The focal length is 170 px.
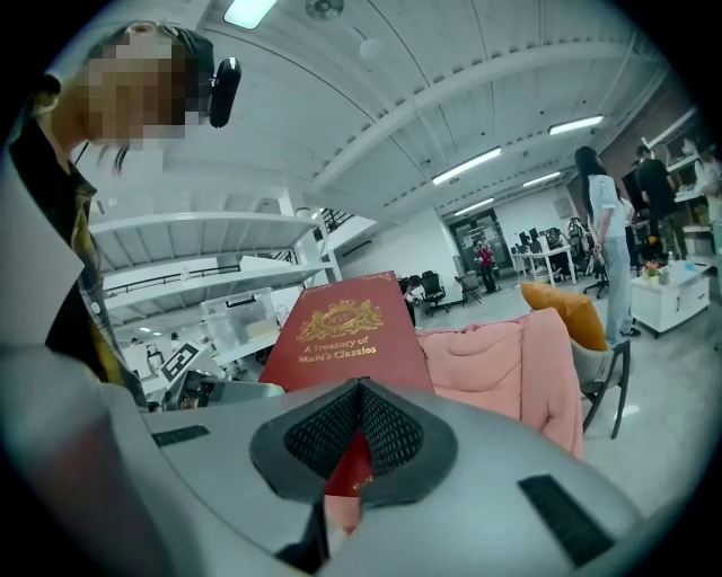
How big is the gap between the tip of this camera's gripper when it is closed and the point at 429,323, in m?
3.684

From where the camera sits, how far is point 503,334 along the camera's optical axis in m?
0.454

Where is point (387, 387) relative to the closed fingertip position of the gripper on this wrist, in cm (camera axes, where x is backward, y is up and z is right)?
(1.0, -0.4, 2.3)

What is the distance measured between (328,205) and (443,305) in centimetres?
351.2

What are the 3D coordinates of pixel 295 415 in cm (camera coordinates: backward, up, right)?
(-6.4, -5.4, -3.0)

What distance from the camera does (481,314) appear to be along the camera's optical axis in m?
2.917

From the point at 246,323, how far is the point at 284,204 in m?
1.611

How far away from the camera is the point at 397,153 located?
207.7cm

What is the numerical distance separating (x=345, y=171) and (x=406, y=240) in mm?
2885

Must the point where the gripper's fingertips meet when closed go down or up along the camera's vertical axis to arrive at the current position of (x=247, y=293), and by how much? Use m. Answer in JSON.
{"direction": "up", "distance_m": 0.060}

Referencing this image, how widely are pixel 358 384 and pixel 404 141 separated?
2.837 metres

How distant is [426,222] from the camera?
430.9cm

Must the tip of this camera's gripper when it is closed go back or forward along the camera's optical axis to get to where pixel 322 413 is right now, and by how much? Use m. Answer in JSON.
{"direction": "back", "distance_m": 0.033}

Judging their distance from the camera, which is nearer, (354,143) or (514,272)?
(354,143)

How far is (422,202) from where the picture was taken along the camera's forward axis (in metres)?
3.884

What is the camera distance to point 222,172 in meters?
1.271

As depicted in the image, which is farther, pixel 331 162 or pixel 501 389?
pixel 331 162

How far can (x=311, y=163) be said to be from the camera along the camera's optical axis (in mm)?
1877

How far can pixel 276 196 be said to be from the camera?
188.7 cm

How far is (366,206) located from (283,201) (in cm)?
195.1

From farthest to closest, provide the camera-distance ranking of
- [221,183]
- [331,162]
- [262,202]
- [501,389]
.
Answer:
[262,202] → [331,162] → [221,183] → [501,389]

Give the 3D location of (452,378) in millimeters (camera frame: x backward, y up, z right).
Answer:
(-538, -302, 331)

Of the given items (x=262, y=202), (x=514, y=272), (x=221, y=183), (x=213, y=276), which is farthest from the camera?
(x=514, y=272)

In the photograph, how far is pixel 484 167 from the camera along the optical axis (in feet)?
8.702

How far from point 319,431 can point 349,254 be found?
18.855 ft

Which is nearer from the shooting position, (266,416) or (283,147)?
(266,416)

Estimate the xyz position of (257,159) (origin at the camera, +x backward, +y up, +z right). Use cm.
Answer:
(-146.1, 154.8, -118.2)
